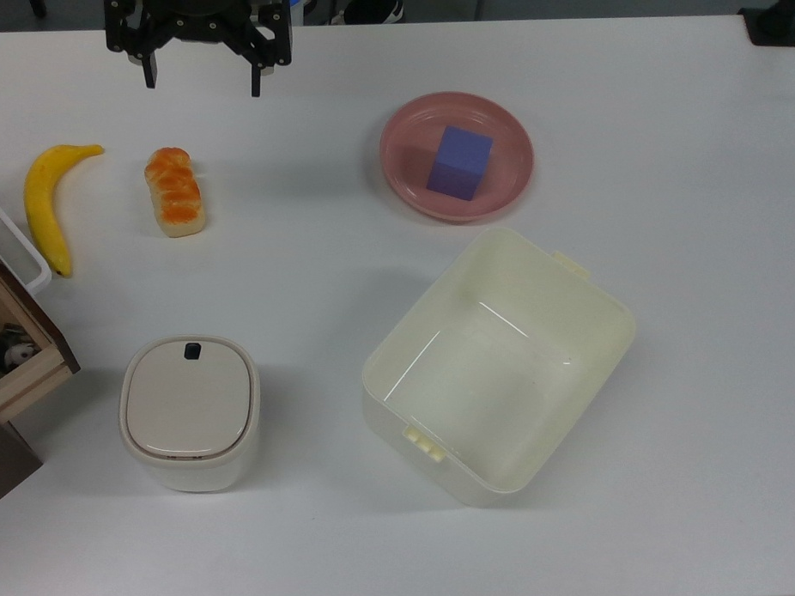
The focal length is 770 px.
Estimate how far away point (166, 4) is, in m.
0.557
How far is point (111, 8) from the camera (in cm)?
58.9
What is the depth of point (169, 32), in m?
0.603
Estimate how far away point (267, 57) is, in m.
0.639
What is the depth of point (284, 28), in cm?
60.1
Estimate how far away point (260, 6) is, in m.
0.592
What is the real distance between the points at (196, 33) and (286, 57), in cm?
7.5
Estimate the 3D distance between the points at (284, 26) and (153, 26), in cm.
10.9
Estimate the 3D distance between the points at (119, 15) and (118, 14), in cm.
0.2
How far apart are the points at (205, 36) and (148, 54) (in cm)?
5.5
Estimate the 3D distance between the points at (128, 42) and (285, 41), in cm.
13.1
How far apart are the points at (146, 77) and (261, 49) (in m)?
0.105
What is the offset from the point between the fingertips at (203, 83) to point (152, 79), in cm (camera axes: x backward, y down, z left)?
1.7, 0.1, 4.1
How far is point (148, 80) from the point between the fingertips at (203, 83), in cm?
4.8
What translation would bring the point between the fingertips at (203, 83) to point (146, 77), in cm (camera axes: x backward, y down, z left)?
2.0, 0.1, 4.6
